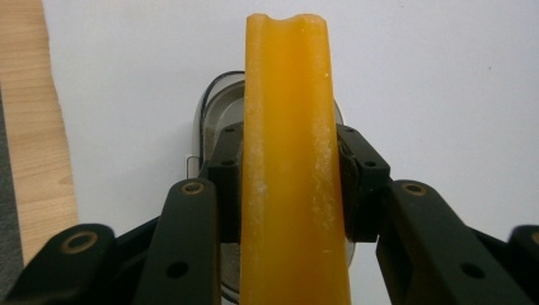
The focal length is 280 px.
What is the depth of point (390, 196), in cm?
7.7
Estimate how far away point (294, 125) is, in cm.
9.0
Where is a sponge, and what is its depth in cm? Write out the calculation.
Pixel: (287, 165)
Edge pixels: (243, 159), (338, 159)
Apparent size = 338 - 243 = 95 px
Real size ~ 3.0 cm
Distance = focal length * real size / apparent size = 280 * 3.0 / 95 = 8.8 cm
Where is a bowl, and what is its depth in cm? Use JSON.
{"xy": [212, 108], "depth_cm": 16.5}
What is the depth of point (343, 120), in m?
0.218
